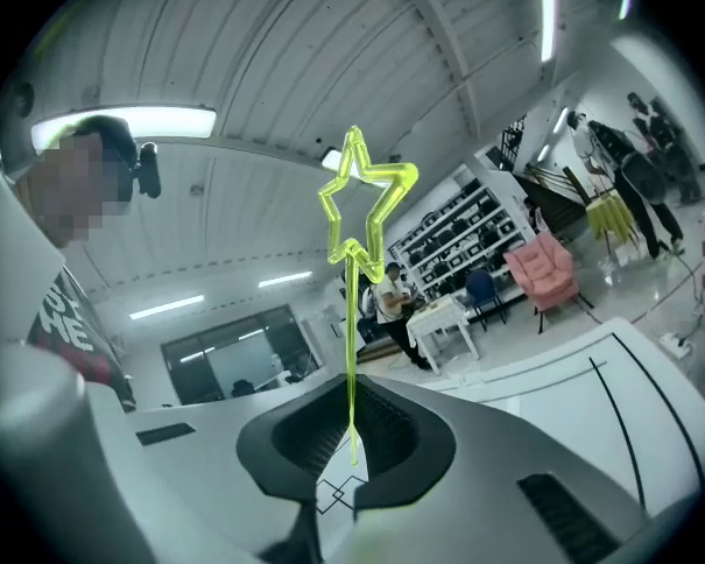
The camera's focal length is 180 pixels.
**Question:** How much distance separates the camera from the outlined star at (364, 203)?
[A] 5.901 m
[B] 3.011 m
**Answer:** B

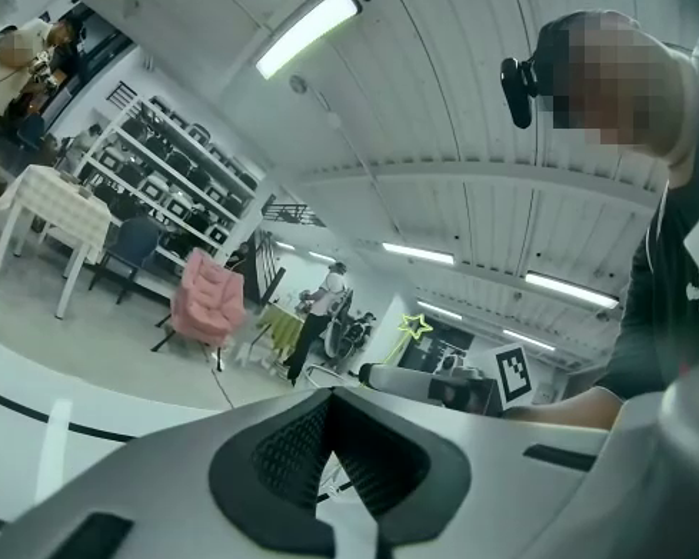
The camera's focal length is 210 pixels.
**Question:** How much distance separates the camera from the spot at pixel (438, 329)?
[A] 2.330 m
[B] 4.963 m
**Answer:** B

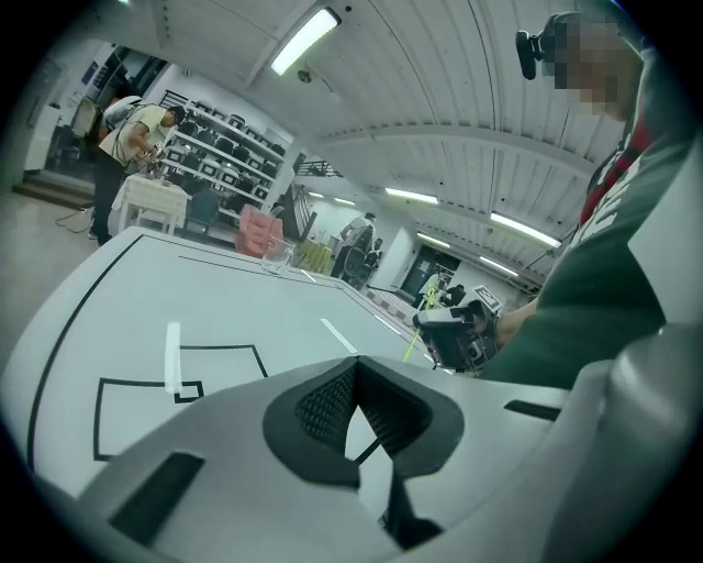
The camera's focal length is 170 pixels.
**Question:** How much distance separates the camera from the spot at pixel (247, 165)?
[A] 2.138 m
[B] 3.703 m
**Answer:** A

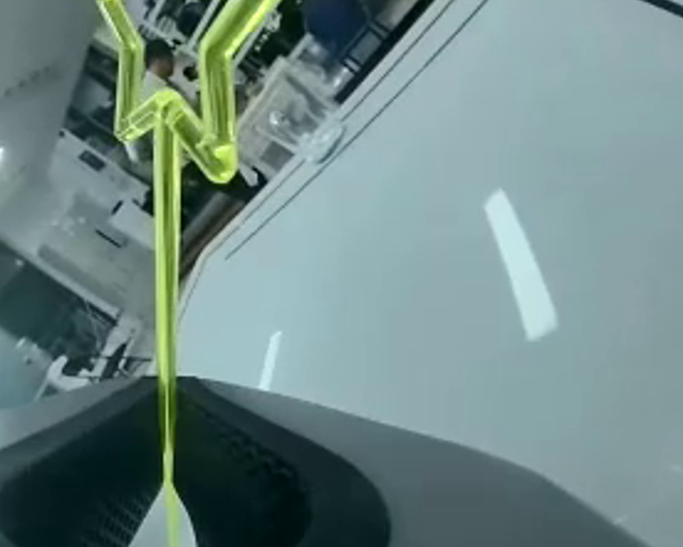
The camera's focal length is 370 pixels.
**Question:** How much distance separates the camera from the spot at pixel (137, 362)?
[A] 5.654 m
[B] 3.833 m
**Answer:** B

